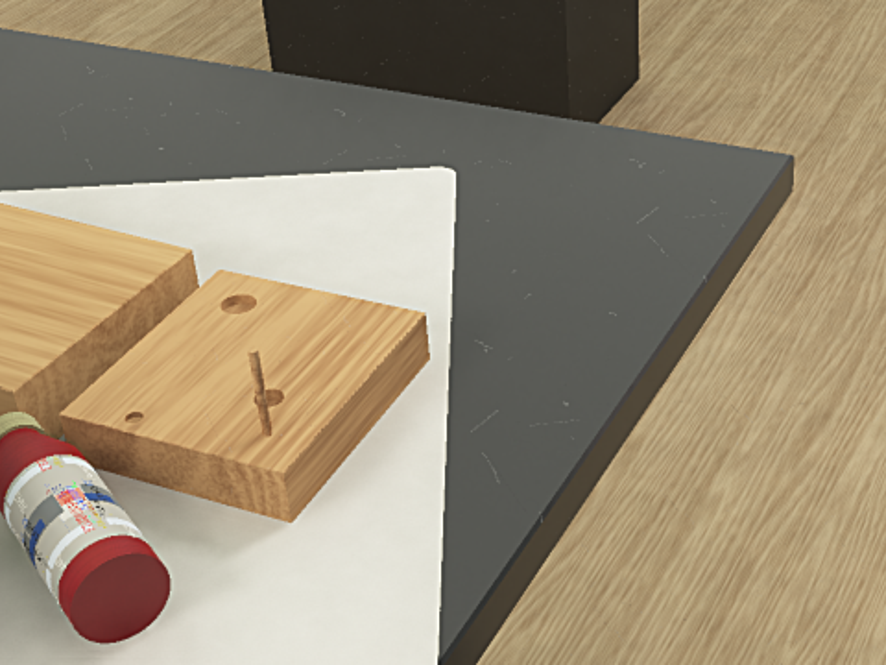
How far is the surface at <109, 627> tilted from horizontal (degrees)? About 90 deg
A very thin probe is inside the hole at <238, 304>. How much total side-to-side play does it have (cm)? About 2.0 cm
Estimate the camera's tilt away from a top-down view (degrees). About 56 deg
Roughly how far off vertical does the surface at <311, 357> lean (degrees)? About 90 deg
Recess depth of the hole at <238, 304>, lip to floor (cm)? About 0.6 cm
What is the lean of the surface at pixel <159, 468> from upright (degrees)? About 0 deg
